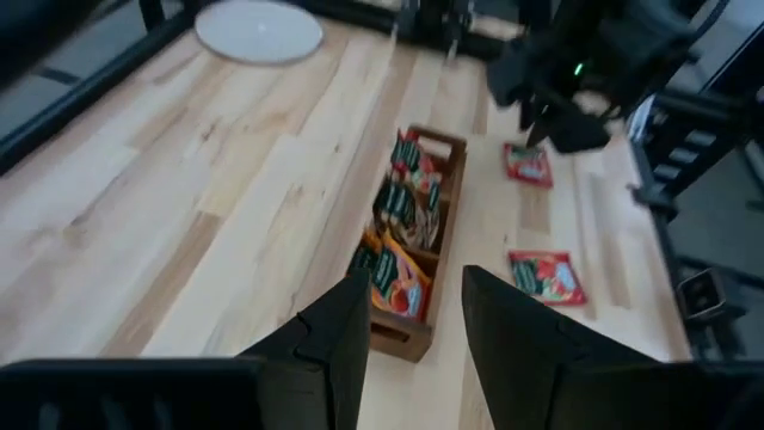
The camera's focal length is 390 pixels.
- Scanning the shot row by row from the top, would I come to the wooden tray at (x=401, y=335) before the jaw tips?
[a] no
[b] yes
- [a]
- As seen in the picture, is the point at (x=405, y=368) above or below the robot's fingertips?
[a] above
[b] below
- [b]
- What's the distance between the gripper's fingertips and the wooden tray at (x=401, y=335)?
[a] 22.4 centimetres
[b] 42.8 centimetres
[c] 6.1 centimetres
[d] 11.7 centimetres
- [a]
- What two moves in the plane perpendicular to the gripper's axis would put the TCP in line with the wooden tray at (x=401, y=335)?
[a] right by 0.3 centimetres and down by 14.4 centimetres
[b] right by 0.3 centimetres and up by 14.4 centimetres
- [a]
